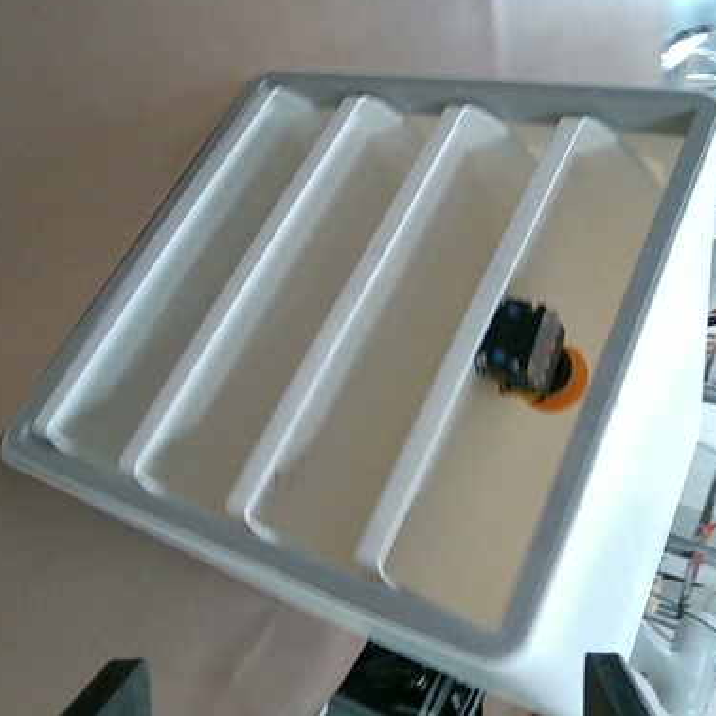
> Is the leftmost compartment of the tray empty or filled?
Empty
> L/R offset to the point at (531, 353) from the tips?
6.0 centimetres to the right.
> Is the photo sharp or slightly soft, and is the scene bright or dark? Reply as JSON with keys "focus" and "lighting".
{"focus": "slightly soft", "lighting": "bright"}
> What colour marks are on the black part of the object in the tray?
Blue spots
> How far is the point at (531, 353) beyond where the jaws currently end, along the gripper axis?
~16.5 centimetres.
